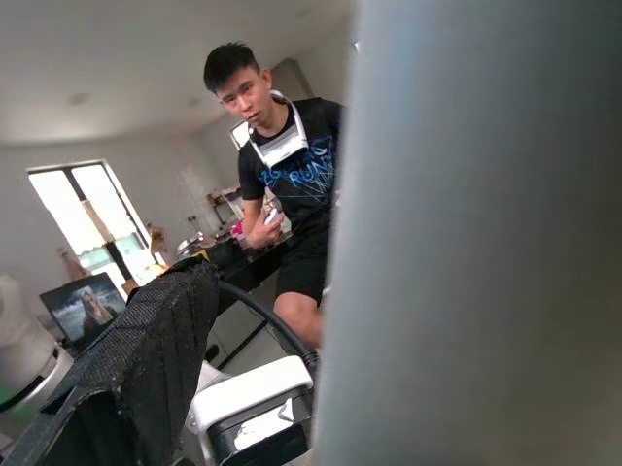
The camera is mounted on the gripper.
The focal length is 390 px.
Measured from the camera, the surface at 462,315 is 5.5 centimetres away.
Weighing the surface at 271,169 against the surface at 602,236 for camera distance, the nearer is the surface at 602,236.
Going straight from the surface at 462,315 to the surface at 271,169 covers 120.4 centimetres.
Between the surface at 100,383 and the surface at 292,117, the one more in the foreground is the surface at 100,383.
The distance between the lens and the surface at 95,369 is 6.4 centimetres.
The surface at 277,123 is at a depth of 116.2 centimetres.
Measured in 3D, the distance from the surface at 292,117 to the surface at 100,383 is 117.8 centimetres.
